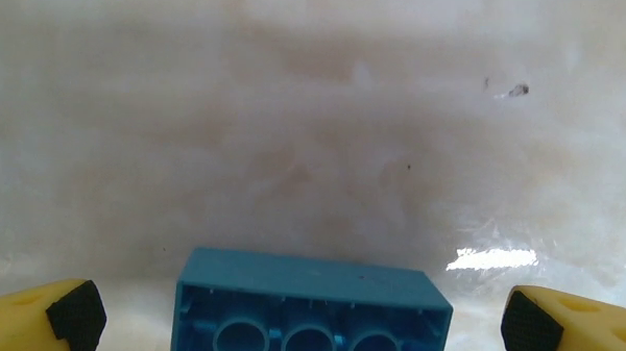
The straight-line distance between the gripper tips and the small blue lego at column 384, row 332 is 0.02 m.
